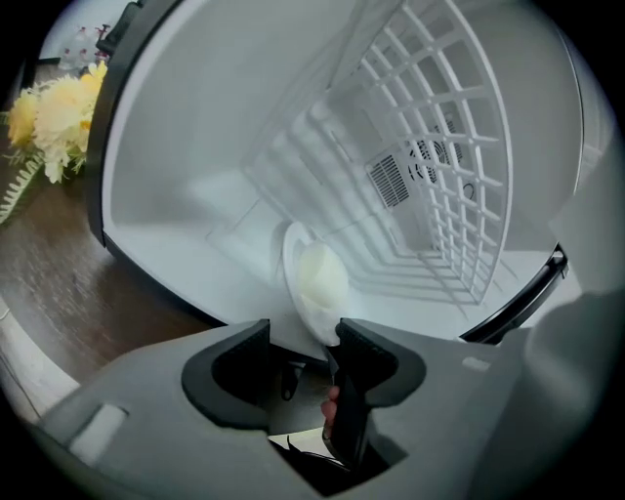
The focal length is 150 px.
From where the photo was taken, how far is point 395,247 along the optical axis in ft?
1.011

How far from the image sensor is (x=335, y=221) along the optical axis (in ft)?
0.889

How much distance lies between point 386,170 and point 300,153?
145mm

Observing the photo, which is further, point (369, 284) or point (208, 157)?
point (369, 284)

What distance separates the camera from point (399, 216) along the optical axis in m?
0.266

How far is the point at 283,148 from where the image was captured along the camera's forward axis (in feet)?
0.641

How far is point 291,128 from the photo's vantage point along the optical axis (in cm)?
17.8

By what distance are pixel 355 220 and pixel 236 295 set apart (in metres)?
0.240

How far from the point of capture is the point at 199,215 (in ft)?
0.327

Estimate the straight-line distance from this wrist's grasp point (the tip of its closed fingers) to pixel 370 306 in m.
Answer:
0.240

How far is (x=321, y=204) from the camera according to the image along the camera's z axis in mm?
251

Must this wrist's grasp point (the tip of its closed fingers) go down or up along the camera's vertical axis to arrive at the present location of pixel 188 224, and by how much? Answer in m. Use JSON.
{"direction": "up", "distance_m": 0.071}

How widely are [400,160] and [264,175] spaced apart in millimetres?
228

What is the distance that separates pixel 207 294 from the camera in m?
0.081

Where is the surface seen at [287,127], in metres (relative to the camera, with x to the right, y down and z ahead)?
(-0.033, -0.174, 0.175)

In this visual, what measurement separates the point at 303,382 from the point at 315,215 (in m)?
0.259

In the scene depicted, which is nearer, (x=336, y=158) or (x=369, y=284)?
(x=336, y=158)

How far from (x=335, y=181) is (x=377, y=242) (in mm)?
160

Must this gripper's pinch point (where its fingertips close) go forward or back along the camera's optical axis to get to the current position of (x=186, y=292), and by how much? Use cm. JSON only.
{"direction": "back", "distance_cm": 3.9}

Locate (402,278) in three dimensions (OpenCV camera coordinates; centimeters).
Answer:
(20.2, 6.6, 28.8)

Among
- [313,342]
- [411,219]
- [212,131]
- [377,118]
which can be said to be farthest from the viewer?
[411,219]

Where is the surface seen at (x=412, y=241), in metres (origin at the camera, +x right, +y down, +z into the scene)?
(0.232, -0.016, 0.295)

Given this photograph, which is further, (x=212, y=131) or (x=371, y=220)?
(x=371, y=220)

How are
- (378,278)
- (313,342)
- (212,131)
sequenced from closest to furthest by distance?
(212,131) < (313,342) < (378,278)

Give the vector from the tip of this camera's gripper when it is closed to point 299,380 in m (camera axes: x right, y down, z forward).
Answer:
(-0.022, 0.114, 0.040)

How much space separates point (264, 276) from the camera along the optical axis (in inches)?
5.08

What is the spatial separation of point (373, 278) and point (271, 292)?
0.934 feet
